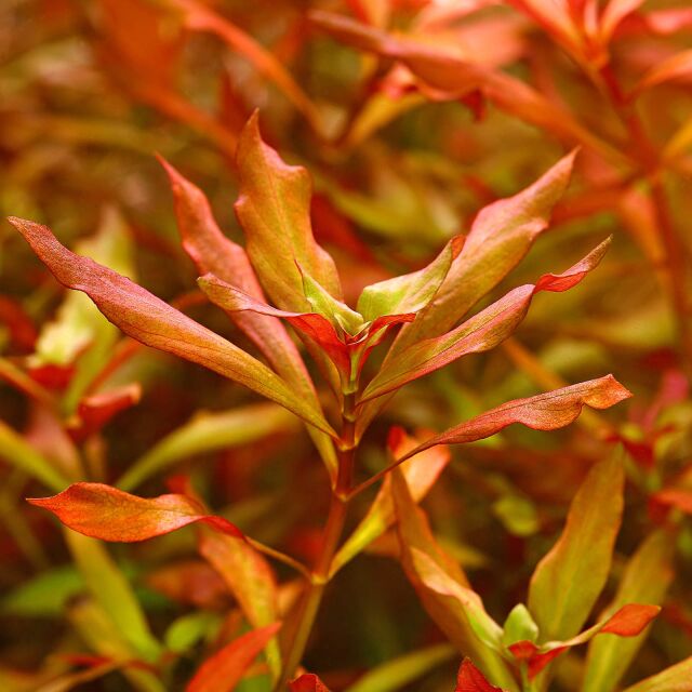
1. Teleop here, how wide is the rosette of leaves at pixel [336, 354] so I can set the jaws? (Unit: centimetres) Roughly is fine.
Approx. 8 cm
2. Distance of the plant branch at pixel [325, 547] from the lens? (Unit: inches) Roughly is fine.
Approx. 7 in
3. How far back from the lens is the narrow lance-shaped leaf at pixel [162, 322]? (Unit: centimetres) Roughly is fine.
Approx. 17 cm
